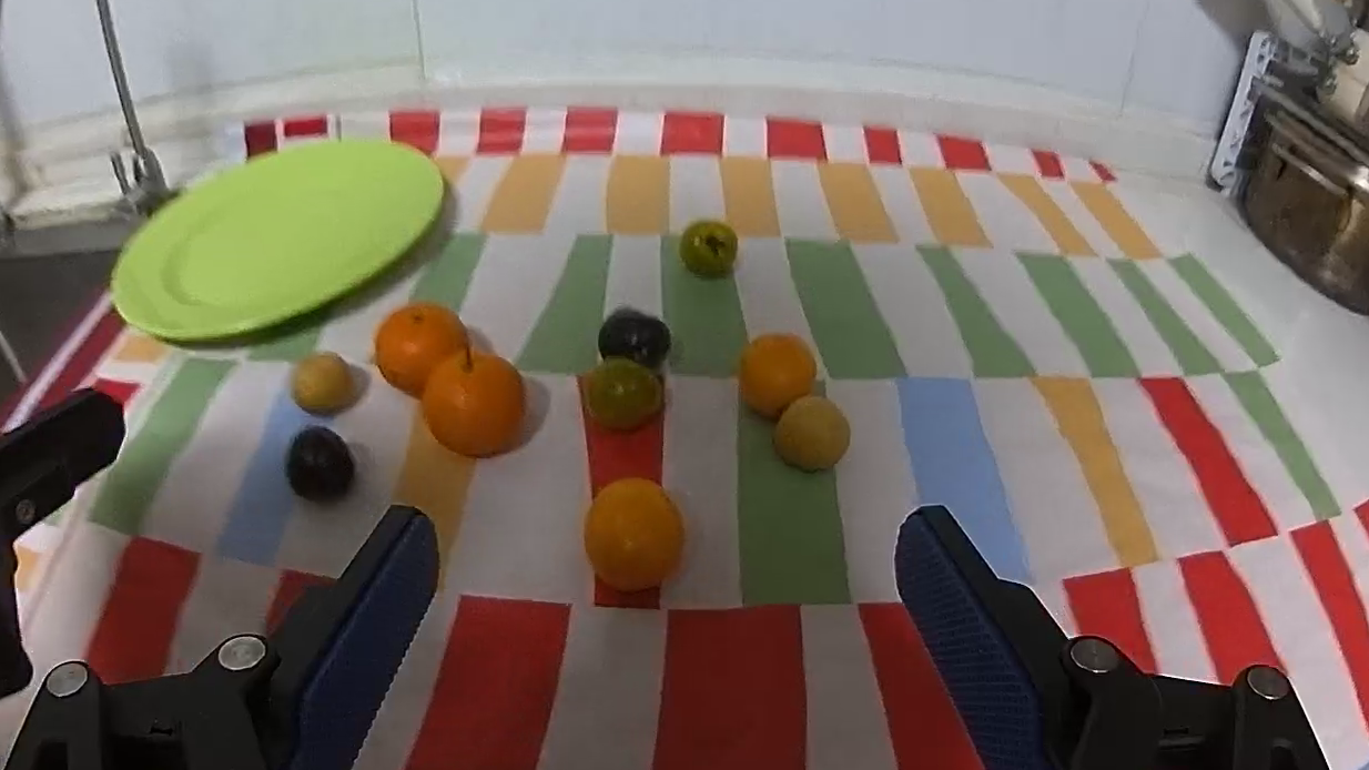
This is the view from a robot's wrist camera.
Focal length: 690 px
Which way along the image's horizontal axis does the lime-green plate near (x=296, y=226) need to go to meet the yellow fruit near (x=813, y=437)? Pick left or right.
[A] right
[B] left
[A]
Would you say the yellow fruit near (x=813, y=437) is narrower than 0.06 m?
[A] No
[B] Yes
[B]
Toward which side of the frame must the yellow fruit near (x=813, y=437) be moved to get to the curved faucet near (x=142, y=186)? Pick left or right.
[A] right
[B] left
[B]
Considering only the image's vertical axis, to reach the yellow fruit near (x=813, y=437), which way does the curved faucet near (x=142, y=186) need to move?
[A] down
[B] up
[A]
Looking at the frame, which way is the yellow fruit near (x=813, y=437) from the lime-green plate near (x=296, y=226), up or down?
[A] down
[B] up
[A]
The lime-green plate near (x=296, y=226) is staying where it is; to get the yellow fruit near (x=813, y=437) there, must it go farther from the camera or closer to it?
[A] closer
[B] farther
[B]
